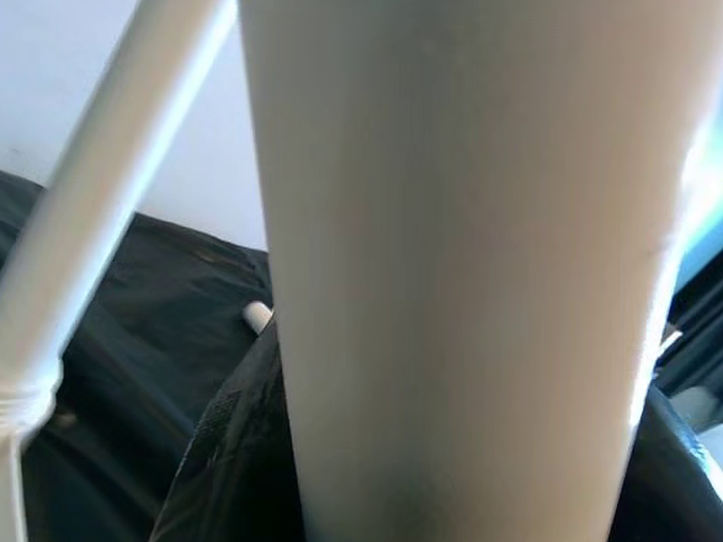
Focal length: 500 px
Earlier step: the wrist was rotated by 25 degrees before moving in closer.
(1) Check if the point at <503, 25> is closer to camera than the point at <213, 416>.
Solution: Yes.
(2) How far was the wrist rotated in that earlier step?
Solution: The wrist was rotated by 25 degrees.
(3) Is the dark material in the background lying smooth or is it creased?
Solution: It looks creased, with visible folds and wrinkles.
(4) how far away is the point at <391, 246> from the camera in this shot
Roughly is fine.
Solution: Roughly 2 in.
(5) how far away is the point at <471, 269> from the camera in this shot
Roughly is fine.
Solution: Roughly 2 in.
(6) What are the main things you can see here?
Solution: Pale cylinders, dark sheeting, a pale wall
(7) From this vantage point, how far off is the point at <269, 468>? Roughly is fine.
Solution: Roughly 2 in.
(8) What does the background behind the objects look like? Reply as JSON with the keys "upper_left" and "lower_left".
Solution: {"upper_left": "plain pale wall", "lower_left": "dark, wrinkled sheet-like material"}
